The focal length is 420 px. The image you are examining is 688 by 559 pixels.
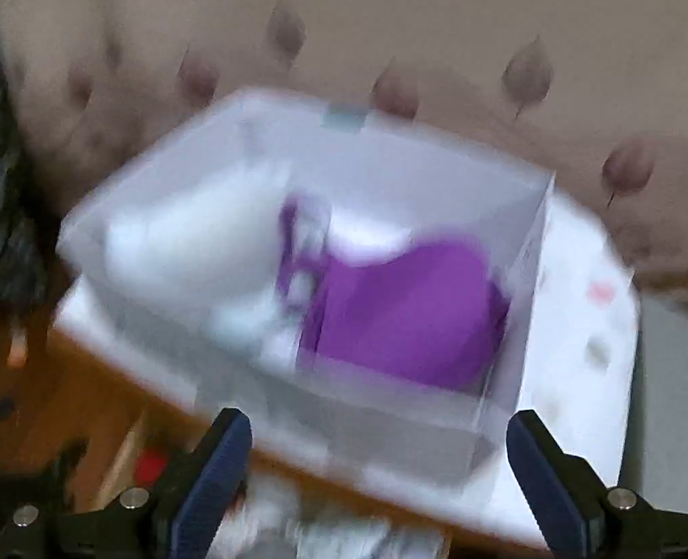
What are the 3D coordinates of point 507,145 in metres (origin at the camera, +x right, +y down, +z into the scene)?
(0.189, -0.160, 0.445)

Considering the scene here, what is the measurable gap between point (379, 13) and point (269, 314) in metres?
0.330

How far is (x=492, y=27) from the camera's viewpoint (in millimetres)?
341

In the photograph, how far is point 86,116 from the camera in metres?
0.611

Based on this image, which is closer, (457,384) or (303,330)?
(457,384)

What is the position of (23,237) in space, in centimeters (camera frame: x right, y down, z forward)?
(-80.2, -11.5, 80.7)

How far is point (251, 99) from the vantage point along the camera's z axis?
0.348 meters

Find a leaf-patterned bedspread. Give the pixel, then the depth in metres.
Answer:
(520, 3), 0.306 metres

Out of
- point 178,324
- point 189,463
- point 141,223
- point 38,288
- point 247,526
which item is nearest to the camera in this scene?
point 189,463

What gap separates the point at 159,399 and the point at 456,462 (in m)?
0.209

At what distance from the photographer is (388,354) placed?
0.246 meters

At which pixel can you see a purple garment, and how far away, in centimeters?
(412, 313), 24.7 centimeters

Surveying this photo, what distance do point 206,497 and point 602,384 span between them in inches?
13.08

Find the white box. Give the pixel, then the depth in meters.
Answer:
(169, 319), 0.211 meters

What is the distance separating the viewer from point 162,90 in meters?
0.529

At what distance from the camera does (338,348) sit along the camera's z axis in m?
0.265

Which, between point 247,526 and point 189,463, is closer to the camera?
point 189,463

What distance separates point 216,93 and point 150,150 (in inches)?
6.79

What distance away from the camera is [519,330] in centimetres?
22.2

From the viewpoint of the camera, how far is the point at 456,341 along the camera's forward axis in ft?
0.770
